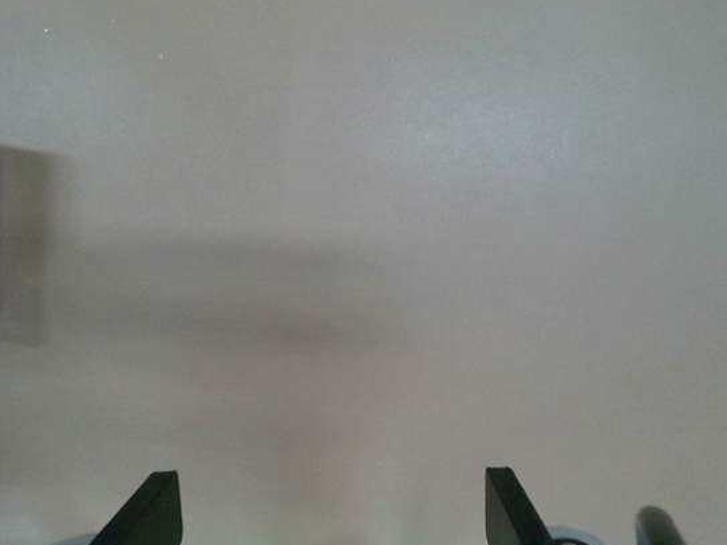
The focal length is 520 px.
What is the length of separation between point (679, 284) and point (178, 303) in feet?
2.04

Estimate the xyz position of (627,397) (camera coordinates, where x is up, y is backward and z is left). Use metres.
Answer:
(-0.159, -0.652, -0.338)

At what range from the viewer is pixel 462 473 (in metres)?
0.69

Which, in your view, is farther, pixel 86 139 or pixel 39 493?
pixel 39 493

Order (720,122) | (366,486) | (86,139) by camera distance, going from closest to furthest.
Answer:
(720,122), (86,139), (366,486)

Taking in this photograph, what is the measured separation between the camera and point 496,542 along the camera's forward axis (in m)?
0.13

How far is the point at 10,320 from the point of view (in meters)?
0.68

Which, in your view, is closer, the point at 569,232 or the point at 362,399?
the point at 569,232

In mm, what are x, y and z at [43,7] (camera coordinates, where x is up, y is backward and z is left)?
(307, -608, 371)

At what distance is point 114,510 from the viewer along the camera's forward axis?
0.73 meters

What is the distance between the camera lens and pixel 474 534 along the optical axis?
2.299 ft

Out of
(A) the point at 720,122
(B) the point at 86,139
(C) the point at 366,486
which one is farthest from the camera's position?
(C) the point at 366,486

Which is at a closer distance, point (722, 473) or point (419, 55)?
point (419, 55)

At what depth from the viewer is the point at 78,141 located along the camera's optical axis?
633mm

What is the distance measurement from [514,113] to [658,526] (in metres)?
0.48

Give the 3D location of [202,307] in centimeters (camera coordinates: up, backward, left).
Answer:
(-4.5, -66.3, 20.5)

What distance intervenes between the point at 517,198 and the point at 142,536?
56.7 cm

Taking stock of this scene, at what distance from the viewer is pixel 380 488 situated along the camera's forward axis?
696mm

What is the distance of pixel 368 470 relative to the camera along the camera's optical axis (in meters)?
0.69

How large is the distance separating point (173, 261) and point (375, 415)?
32.6cm

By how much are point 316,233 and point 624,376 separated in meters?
0.43

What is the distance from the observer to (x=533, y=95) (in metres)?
0.59

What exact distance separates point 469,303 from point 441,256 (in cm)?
6.9
